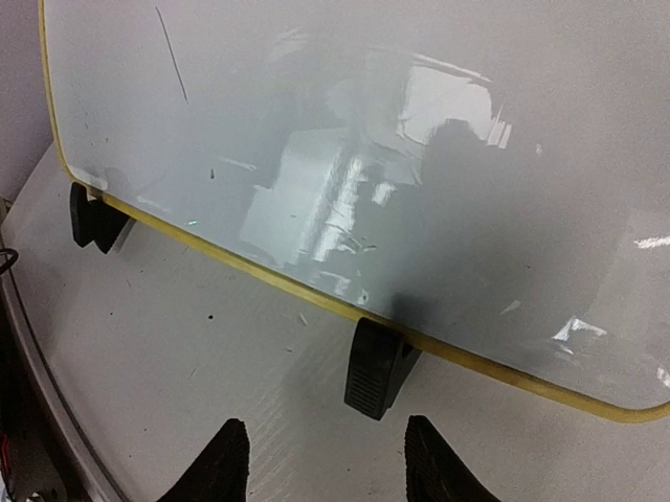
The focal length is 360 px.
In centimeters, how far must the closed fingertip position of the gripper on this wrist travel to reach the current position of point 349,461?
3.5

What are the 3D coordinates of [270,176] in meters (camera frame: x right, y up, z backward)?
(-0.016, 0.021, -0.098)

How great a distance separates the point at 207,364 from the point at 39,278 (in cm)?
16.2

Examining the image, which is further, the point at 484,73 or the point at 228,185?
the point at 228,185

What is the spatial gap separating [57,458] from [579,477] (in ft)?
0.802

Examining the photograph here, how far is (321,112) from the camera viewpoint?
81mm

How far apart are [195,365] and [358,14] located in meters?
0.143

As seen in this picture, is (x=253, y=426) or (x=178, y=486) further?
(x=253, y=426)

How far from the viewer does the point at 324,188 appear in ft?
0.301

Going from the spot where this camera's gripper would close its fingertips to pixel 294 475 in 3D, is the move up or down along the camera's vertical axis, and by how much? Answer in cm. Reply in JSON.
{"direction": "down", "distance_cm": 3.4}

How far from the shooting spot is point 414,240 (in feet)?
0.282

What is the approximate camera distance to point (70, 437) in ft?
0.469

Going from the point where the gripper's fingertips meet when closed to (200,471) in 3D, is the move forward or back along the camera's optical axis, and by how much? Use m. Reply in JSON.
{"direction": "back", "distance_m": 0.029}

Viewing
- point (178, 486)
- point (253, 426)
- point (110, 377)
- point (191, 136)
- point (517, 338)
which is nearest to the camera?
point (178, 486)

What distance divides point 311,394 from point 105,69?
0.495ft

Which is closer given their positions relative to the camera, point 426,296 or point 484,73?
point 484,73

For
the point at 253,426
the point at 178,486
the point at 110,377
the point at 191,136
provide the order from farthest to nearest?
the point at 110,377
the point at 253,426
the point at 191,136
the point at 178,486

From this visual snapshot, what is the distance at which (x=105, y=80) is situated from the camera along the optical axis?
0.374 ft

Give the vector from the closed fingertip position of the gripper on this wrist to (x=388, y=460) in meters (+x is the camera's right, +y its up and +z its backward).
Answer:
(0.020, -0.024, -0.019)

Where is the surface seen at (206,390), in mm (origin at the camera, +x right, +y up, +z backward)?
(-51, -59, -140)

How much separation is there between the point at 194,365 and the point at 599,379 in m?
0.150

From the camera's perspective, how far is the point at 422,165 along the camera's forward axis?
0.250 ft

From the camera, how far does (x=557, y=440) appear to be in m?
0.098

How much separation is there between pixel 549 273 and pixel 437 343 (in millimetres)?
38

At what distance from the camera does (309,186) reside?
0.094 meters

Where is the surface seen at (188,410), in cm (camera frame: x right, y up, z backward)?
(-6.0, -6.9, -13.9)

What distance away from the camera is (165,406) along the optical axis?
0.142 meters
